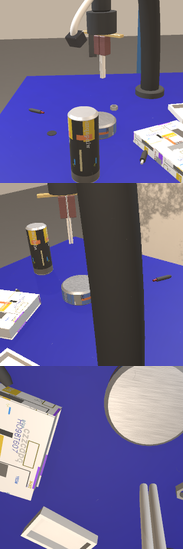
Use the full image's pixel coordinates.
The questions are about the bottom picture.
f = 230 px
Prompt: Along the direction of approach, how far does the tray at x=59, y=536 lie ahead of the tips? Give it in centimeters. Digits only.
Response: 13.5

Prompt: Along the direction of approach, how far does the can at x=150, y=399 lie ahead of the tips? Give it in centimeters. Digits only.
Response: 10.1

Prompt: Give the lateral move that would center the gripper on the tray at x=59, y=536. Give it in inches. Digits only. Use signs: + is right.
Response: -4.5

